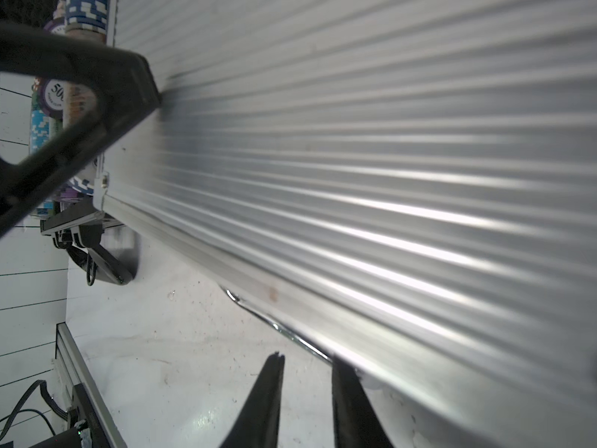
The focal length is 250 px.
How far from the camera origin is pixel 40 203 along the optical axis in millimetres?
77

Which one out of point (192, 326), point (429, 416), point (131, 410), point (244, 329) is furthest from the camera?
point (131, 410)

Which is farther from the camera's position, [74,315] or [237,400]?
[74,315]

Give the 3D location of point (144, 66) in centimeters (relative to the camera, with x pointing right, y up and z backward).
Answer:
(-4.5, 4.3, -7.5)

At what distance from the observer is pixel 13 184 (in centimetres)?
7.2

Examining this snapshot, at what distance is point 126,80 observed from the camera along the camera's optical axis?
7.5 centimetres

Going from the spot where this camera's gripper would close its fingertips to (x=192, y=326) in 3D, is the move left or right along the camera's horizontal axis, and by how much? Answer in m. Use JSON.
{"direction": "left", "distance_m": 0.085}

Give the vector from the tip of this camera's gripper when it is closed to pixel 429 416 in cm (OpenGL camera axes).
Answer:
(4.2, -1.2, 0.9)

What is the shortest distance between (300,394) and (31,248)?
64.3cm

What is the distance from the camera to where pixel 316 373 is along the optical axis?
4.65 inches

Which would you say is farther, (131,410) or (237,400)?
(131,410)

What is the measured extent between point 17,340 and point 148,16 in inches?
27.23

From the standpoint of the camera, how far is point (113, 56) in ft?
0.237

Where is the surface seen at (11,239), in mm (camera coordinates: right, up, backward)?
(-531, -27, -483)

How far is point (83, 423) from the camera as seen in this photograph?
336 mm

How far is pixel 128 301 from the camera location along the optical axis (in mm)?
286

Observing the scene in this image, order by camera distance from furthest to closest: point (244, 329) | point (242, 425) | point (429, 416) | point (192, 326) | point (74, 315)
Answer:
point (74, 315)
point (192, 326)
point (244, 329)
point (429, 416)
point (242, 425)

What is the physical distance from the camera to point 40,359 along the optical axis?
20.78 inches

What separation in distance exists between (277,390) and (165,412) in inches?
8.24

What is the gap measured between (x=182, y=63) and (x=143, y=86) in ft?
0.062

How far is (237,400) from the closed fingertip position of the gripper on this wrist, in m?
0.090

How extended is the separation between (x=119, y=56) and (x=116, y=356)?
0.342 meters

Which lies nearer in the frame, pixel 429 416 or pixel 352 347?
pixel 352 347

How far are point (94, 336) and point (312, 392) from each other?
396mm

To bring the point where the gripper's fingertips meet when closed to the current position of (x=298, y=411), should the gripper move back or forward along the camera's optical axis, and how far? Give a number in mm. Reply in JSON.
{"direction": "forward", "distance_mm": 30}

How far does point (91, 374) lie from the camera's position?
37.3cm

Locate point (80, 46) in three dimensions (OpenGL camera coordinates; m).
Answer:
(-0.058, 0.044, -0.069)
